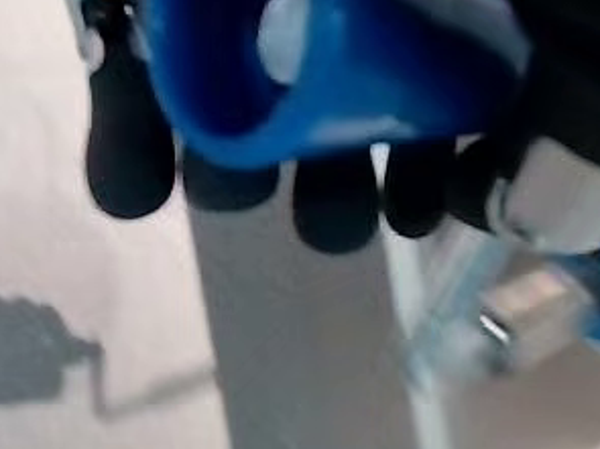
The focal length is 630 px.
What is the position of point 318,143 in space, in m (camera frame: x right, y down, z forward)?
(0.003, -0.012, 0.095)

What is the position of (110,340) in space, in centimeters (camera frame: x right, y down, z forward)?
(-15.1, 9.3, 50.1)

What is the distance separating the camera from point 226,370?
55.3 centimetres

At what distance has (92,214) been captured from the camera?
20.16 inches

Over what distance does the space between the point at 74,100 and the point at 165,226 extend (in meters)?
0.122

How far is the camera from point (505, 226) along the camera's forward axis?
0.347 feet

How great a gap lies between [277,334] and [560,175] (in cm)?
51.2

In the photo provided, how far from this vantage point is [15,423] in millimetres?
453

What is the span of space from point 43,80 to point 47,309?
0.178 metres

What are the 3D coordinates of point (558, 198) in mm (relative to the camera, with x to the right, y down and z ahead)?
(38, -4, 94)

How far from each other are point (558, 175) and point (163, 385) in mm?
475

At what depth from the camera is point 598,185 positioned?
8.8 cm

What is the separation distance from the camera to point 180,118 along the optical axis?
0.098 meters

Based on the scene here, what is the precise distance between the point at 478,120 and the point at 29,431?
456mm

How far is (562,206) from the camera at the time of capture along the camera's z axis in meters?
0.095

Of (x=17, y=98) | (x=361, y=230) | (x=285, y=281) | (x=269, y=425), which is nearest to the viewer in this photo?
(x=361, y=230)

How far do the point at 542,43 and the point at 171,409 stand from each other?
0.495 metres

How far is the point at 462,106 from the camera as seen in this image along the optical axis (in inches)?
3.71

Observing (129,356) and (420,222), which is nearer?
(420,222)

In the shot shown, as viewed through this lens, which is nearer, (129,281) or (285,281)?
(129,281)

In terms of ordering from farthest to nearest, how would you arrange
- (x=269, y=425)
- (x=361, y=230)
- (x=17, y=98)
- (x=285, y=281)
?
1. (x=285, y=281)
2. (x=269, y=425)
3. (x=17, y=98)
4. (x=361, y=230)

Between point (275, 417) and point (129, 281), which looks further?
point (275, 417)

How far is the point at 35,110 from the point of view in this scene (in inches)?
19.72
